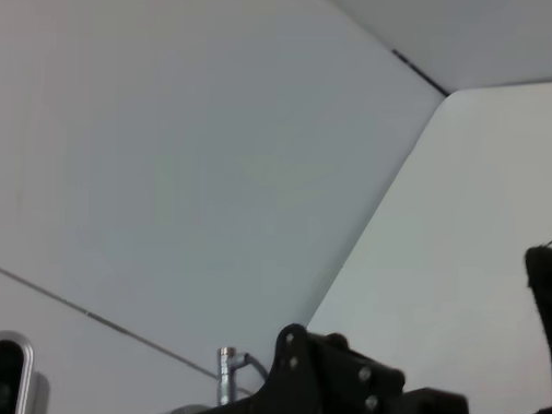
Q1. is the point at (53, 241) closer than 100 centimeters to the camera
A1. yes

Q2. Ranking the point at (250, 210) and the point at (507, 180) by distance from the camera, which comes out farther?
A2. point at (250, 210)

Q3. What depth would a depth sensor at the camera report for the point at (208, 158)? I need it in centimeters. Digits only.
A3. 68.2

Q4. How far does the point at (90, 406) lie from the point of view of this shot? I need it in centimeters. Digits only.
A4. 67.2

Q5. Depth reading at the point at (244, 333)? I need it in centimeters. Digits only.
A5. 72.2

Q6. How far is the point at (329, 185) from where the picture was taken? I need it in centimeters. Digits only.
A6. 73.3

